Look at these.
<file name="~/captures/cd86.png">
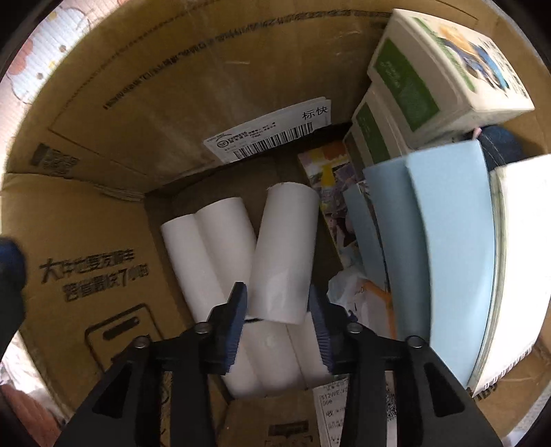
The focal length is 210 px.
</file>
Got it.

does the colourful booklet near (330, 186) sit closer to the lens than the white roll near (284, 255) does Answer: Nope.
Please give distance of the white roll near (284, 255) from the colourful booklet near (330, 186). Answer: Around 72 mm.
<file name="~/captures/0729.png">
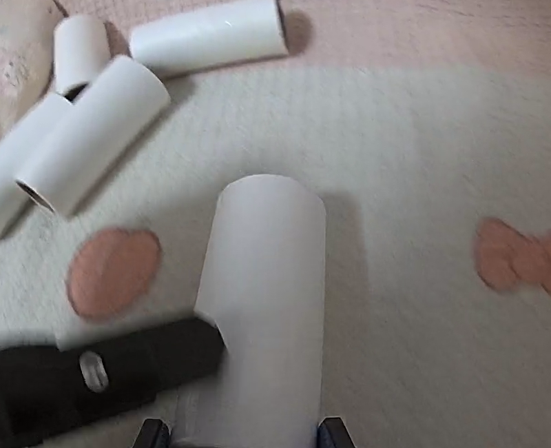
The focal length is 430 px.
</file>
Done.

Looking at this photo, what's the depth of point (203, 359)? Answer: Around 101 mm.
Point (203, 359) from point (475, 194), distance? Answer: Around 153 mm.
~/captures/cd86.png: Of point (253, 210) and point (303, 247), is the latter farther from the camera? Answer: Nope.
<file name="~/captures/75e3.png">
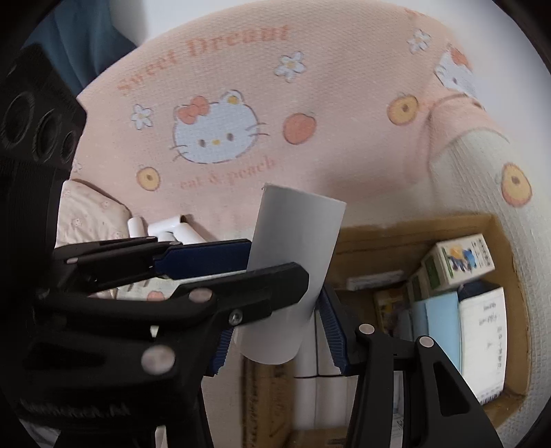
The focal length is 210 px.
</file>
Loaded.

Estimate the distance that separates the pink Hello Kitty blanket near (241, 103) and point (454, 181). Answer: Around 377 mm.
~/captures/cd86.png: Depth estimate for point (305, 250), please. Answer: Around 150 mm.
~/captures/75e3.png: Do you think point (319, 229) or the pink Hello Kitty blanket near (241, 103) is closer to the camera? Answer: Point (319, 229).
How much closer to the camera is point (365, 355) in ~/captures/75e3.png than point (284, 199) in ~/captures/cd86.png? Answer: 91 mm.
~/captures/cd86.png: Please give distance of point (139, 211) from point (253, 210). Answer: Around 106 mm.
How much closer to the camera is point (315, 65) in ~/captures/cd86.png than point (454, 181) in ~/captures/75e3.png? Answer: 145 mm.
